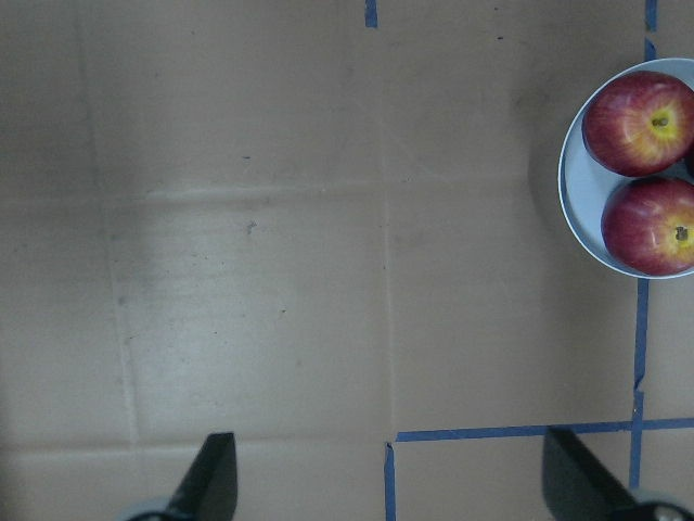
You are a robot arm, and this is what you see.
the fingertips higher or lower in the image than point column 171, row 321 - Lower
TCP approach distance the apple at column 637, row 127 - 0.224 m
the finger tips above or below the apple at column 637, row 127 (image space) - Below
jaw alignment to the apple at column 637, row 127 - Right: 0.197 m, then up: 0.134 m
